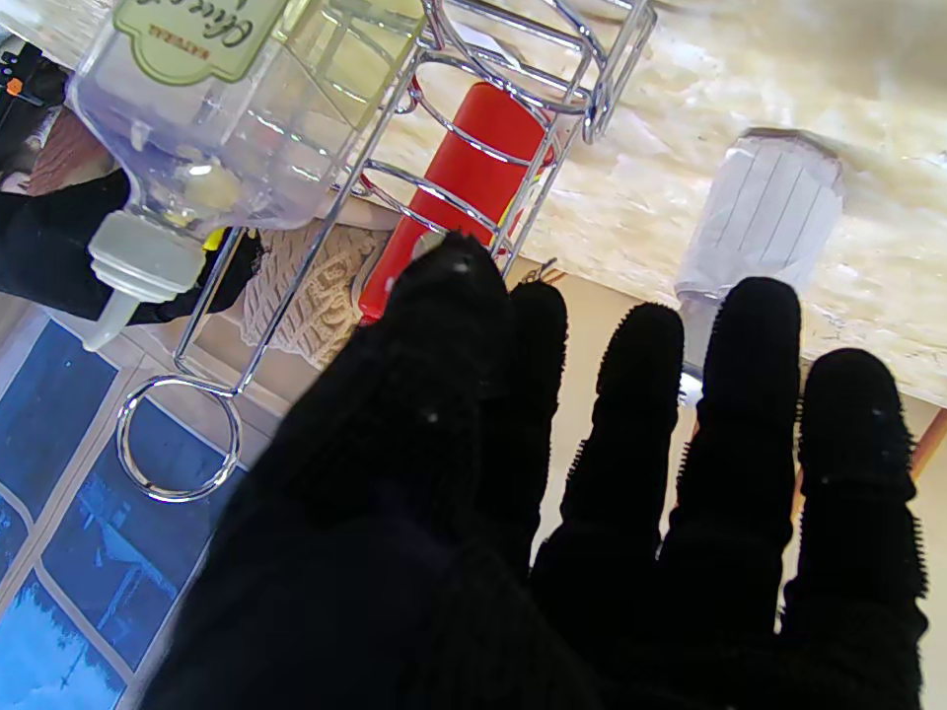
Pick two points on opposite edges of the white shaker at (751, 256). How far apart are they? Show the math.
Actual size ≈ 4.1 cm
Endpoints: (694, 229), (807, 283)
Apparent size = √((807 - 694)² + (283 - 229)²) = 125 px
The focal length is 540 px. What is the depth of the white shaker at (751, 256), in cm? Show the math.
Distance = focal length × actual size / apparent size = 540 × 4.1 / 125 = 17.7 cm
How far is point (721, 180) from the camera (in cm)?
18.4
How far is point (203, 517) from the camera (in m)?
0.54
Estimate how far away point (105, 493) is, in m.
0.59
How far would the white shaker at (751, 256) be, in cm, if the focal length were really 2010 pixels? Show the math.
Distance = focal length × actual size / apparent size = 2010 × 4.1 / 125 = 65.9 cm
